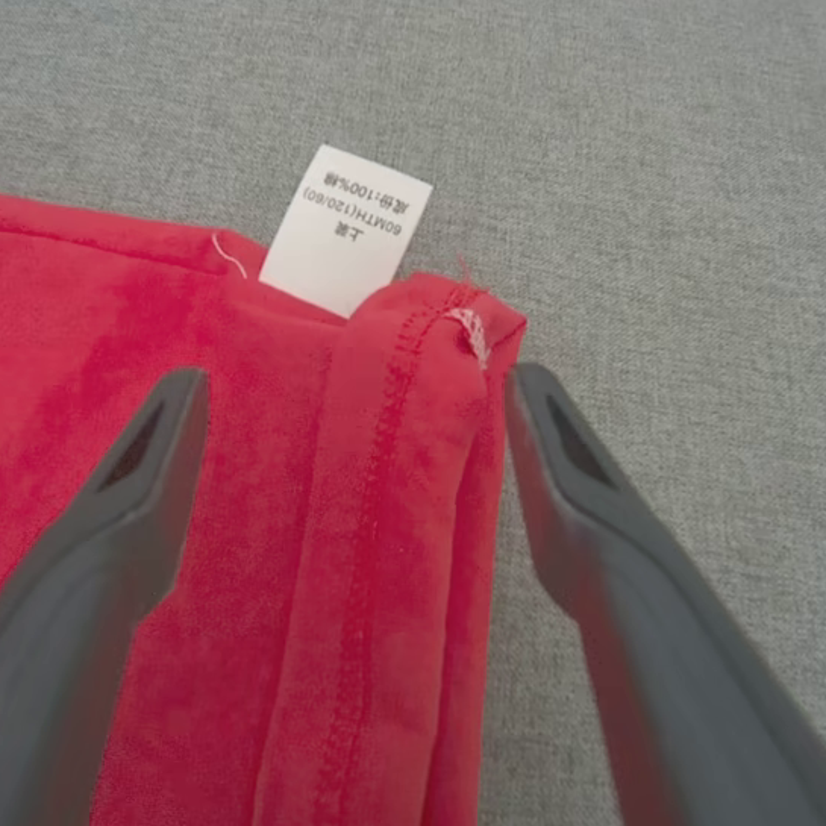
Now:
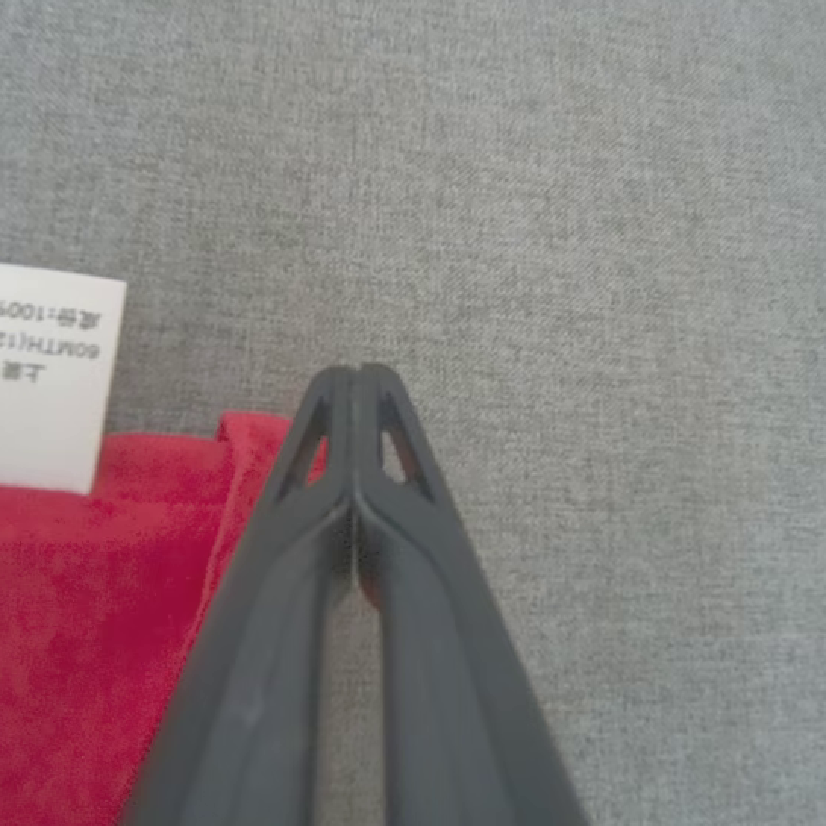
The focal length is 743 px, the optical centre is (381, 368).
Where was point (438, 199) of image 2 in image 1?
[640, 160]
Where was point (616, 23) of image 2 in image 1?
[764, 61]
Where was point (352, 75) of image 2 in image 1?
[573, 82]
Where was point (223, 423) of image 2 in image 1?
[495, 280]
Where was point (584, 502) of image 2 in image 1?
[766, 370]
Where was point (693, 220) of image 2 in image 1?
out of view
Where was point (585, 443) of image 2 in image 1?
[764, 330]
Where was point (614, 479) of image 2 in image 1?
[789, 358]
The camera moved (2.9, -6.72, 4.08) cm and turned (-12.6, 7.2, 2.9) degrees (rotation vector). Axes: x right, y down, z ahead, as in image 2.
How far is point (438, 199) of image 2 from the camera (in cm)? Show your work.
Match in image 1: (640, 160)
Lens distortion: small
Without the rotation = (640, 160) rotated by (12.6, -7.2, -2.9) degrees = (542, -31)
Shift in y = -31 − 199 = -230 px
Pixels from centre = -31 − 368 = -399 px
Depth = (focal length × move down − pixels from centre × move ahead) ÷ shift = (743 × (-6.72) − (-399) × 4.08) ÷ (-230) = (-4992.96 − (-1627.92)) ÷ (-230) = -3365.04 ÷ (-230) = 14.6 cm
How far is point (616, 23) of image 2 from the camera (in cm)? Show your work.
Match in image 1: (764, 61)
Lens distortion: small
Without the rotation = (764, 61) rotated by (12.6, -7.2, -2.9) degrees = (671, -147)
Shift in y = -147 − 23 = -170 px
Pixels from centre = -147 − 368 = -515 px
Depth = (focal length × move down − pixels from centre × move ahead) ÷ shift = (743 × (-6.72) − (-515) × 4.08) ÷ (-170) = (-4992.96 − (-2101.2)) ÷ (-170) = -2891.76 ÷ (-170) = 17.0 cm
